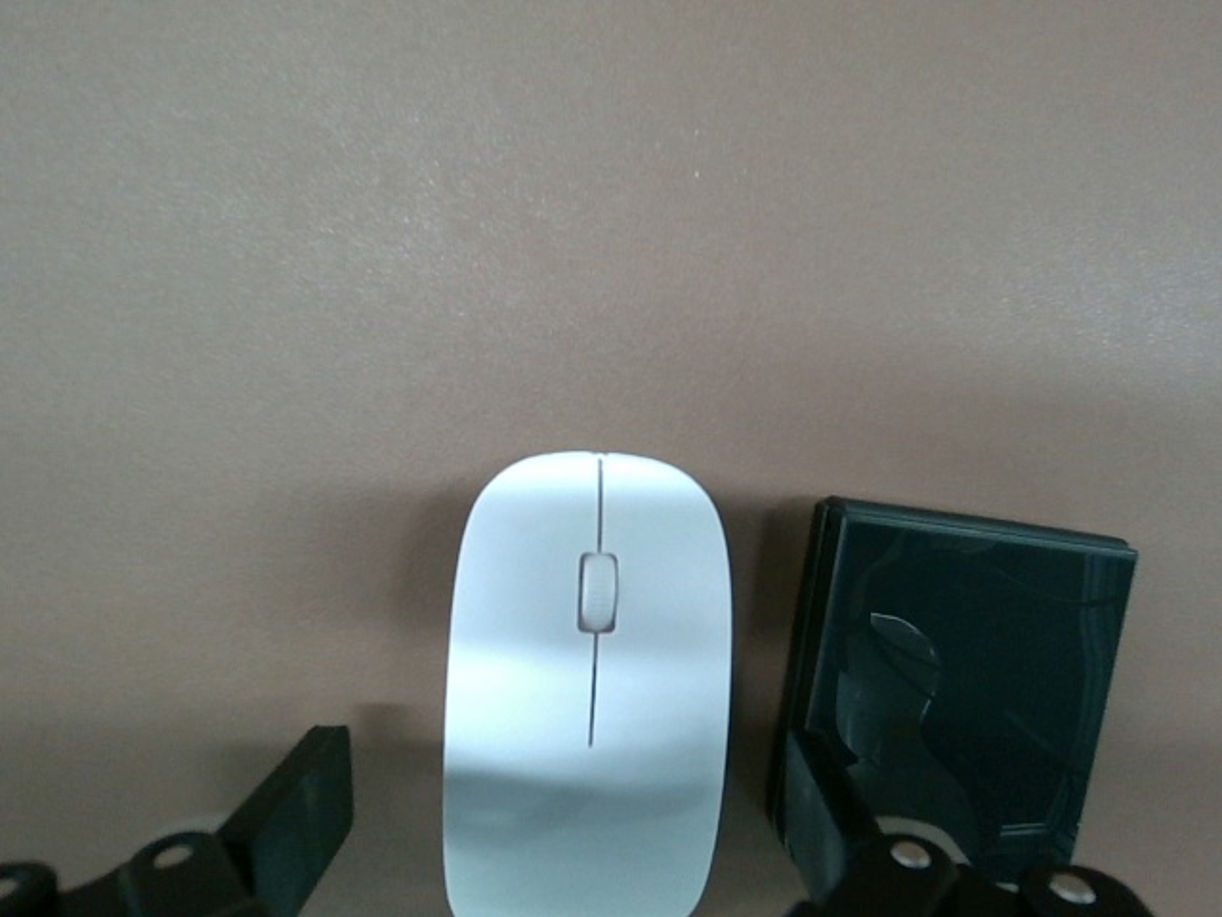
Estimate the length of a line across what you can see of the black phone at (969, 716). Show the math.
Physical size ~ 7.2 cm
Edges: (785, 686), (1098, 737)
Size in the image = sqrt((1098 - 785)**2 + (737 - 686)**2) = 317 px
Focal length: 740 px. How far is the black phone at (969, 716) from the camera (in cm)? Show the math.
Depth = focal length * physical size / size in the image = 740 * 7.2 / 317 = 16.8 cm
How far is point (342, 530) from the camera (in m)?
0.162
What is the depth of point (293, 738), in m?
0.165
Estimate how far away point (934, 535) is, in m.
0.158
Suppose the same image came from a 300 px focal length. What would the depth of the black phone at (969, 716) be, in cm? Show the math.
Depth = focal length * physical size / size in the image = 300 * 7.2 / 317 = 6.8 cm
